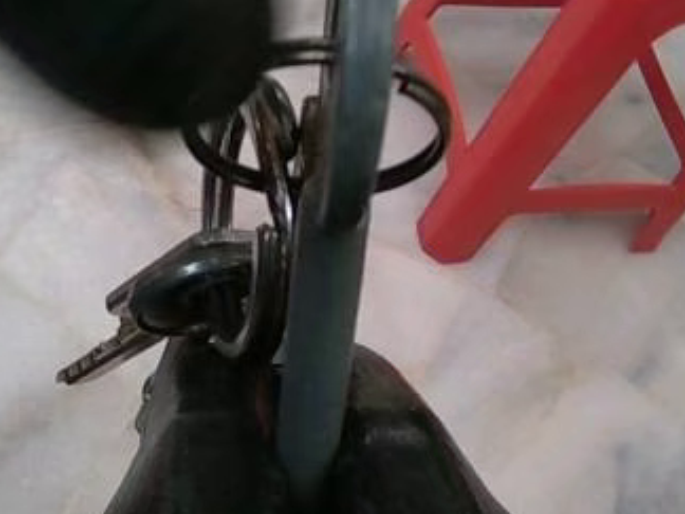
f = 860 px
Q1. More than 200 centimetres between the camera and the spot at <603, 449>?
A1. No

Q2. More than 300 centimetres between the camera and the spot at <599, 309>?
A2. No

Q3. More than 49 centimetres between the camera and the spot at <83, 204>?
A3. Yes

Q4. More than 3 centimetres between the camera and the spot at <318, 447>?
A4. Yes

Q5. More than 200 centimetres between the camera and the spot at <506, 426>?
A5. No

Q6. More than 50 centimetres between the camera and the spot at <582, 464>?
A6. Yes

